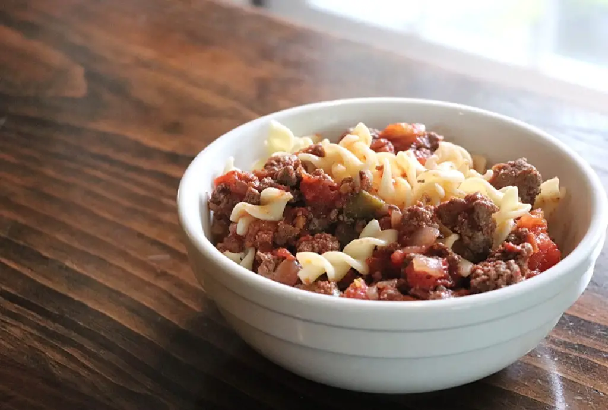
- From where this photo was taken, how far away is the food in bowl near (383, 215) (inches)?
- About 14.2 in.
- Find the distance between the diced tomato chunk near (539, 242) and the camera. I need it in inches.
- About 13.9 in.
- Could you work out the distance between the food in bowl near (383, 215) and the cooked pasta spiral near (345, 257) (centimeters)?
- About 2.6 cm.
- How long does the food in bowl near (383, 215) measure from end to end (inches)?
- About 4.7 in.
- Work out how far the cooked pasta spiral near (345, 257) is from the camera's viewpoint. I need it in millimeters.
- About 343 mm.
